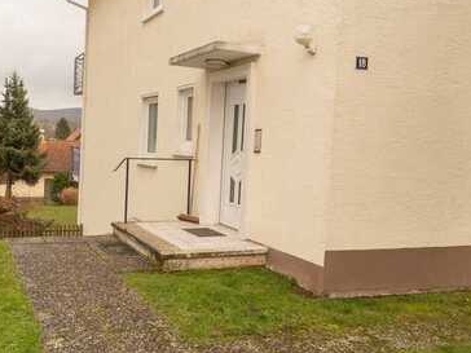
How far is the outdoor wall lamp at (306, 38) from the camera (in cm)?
648.4
